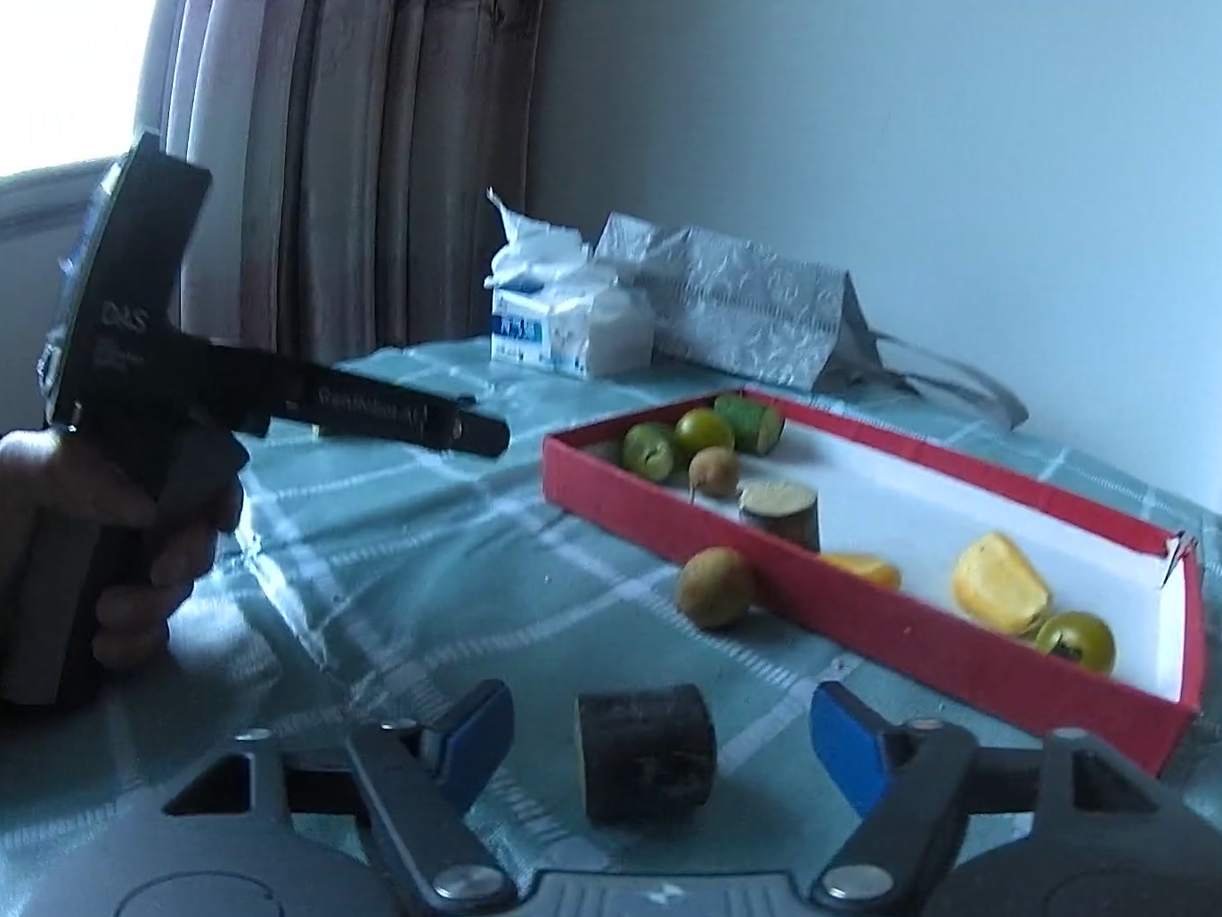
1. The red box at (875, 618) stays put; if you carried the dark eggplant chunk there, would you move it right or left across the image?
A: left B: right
B
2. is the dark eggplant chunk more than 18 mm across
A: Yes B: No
A
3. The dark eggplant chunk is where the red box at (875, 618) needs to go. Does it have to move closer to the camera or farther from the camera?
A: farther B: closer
B
